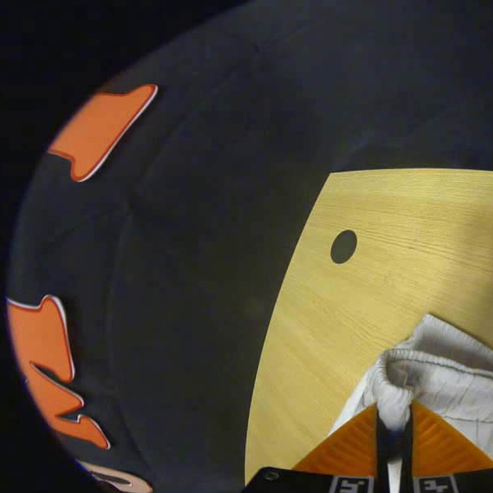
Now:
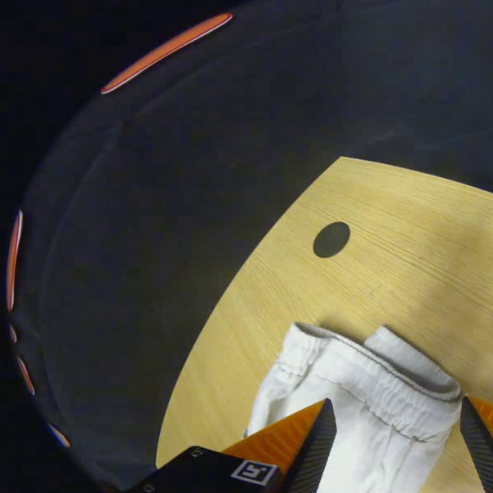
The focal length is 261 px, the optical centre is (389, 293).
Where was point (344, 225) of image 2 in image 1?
[350, 232]
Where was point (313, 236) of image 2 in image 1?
[328, 248]
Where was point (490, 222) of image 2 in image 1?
[474, 195]
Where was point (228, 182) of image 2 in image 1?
[239, 221]
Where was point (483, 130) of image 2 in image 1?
[443, 114]
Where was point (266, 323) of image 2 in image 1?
[312, 329]
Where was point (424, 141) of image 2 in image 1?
[396, 139]
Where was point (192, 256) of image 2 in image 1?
[228, 295]
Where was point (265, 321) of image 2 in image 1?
[310, 328]
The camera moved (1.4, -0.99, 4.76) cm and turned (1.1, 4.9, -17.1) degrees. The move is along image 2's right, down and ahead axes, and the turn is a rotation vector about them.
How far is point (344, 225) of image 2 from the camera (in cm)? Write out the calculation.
Same point in image 1: (350, 232)
Lens distortion: too large to triangulate
Estimated depth: about 36.2 cm
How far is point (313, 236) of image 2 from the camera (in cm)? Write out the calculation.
Same point in image 1: (328, 248)
Lens distortion: too large to triangulate
Estimated depth: about 38.3 cm
